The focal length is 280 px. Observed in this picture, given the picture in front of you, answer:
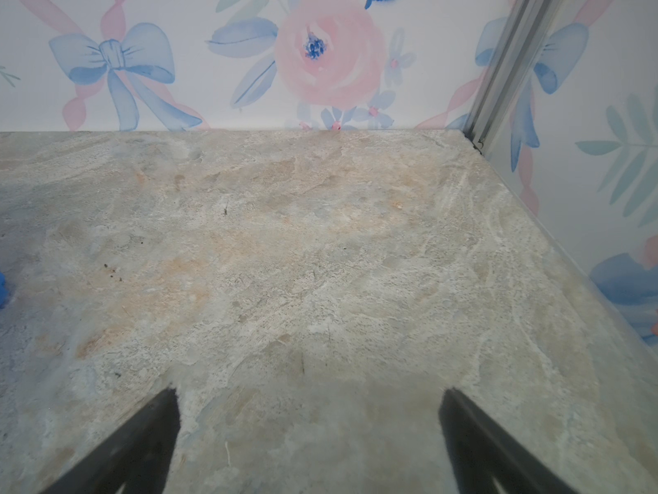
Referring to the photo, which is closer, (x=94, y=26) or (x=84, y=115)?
(x=94, y=26)

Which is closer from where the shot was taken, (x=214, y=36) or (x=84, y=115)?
(x=214, y=36)

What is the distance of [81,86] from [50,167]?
0.359 ft

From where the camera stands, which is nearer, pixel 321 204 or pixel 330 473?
pixel 330 473

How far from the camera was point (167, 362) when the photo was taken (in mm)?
178

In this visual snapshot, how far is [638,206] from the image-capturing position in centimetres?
27.4

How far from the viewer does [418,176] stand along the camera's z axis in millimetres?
335

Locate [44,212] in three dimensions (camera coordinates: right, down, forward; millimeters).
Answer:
(-279, -32, 256)

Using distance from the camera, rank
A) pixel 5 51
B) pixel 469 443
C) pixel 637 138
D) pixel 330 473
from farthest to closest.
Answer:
pixel 5 51, pixel 637 138, pixel 330 473, pixel 469 443

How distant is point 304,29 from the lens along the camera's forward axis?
33.3cm

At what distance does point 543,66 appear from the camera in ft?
1.161

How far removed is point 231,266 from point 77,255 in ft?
0.439

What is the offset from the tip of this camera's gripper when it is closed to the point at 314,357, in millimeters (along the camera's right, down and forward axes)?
(-4, 21, 93)

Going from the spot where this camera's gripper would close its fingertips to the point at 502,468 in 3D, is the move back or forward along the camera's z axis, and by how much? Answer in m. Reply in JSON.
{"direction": "back", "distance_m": 0.025}

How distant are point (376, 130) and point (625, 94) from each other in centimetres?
24.9

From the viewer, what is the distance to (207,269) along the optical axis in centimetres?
22.7

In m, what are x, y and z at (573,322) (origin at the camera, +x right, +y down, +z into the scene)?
(0.187, 0.054, 0.223)

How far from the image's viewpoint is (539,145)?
1.208ft

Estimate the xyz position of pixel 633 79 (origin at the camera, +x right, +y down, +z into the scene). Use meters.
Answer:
(0.281, -0.145, 0.271)

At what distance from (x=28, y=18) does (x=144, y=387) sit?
0.407 meters

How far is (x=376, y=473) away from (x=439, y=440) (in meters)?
0.041

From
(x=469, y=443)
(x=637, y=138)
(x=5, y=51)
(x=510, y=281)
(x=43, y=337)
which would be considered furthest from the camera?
(x=5, y=51)

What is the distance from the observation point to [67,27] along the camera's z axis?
0.298m

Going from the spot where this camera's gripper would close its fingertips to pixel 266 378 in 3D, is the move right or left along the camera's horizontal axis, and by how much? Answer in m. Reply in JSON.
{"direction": "left", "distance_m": 0.035}

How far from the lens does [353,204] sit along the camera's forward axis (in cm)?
29.2

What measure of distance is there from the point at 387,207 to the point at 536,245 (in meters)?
0.142

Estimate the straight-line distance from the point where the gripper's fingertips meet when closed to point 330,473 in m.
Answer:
0.085
